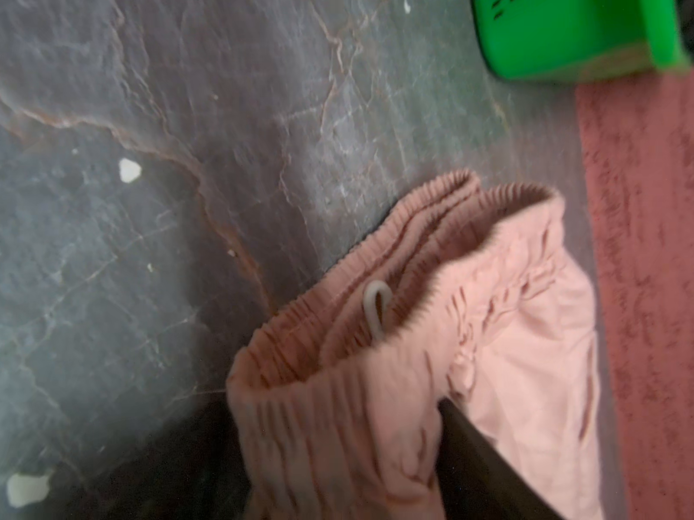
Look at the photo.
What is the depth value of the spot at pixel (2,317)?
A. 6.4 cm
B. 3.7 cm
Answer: A
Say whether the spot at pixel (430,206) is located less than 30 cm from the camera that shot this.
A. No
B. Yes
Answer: B
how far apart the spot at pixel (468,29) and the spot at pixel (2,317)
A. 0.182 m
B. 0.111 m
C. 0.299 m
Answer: C
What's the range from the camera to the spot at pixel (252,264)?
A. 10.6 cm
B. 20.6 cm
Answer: A
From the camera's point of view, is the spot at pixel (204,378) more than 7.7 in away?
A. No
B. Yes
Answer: A
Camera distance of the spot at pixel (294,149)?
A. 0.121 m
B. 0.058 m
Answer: A
